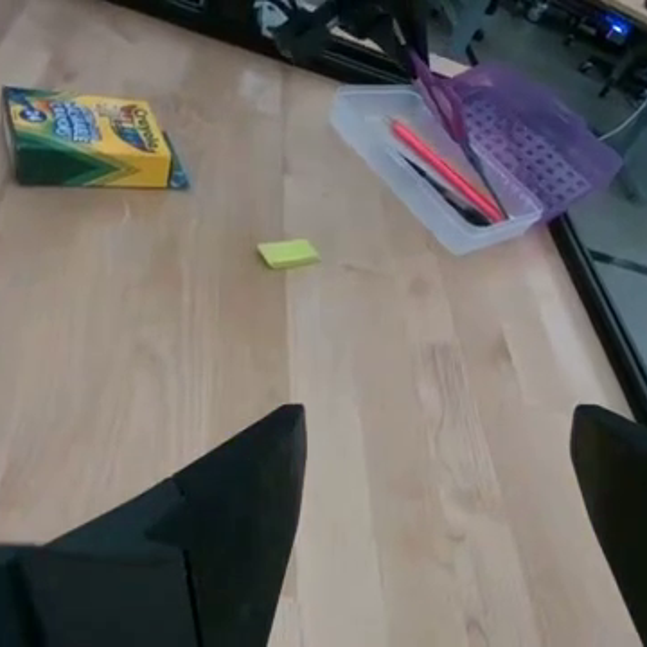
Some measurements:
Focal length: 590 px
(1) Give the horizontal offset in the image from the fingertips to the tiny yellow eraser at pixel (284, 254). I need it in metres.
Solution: Around 0.084 m left.
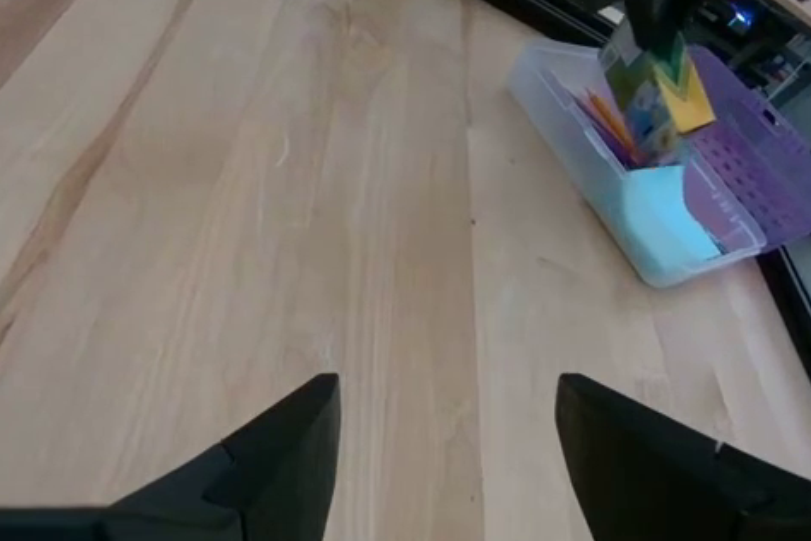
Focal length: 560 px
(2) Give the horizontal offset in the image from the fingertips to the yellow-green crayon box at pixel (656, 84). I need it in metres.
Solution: Around 0.181 m right.
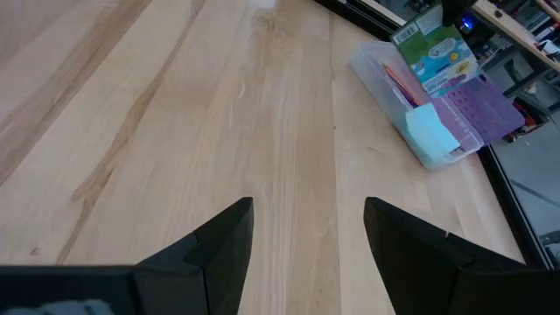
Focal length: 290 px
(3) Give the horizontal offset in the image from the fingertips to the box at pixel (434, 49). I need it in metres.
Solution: Around 0.197 m right.
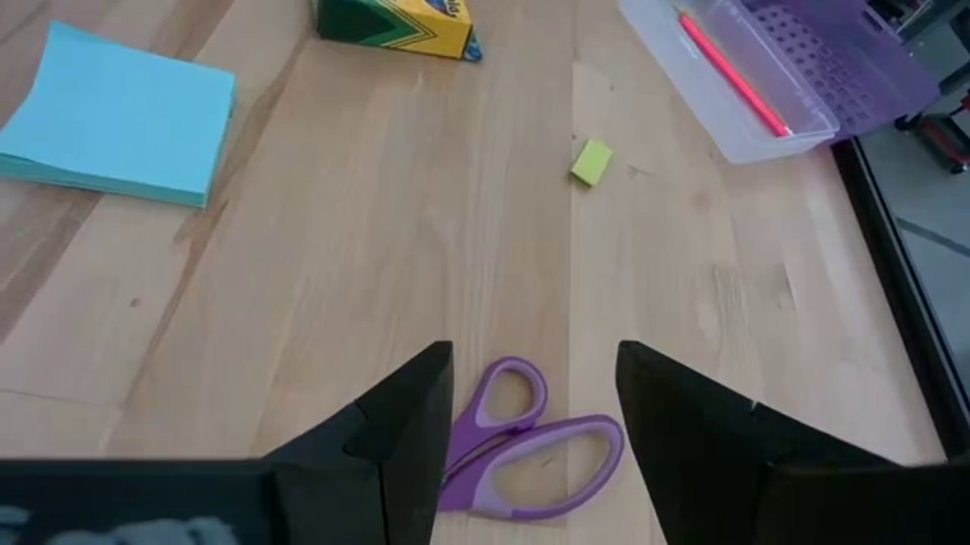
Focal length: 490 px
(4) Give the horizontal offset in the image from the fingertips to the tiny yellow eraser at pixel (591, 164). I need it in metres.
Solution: Around 0.061 m right.
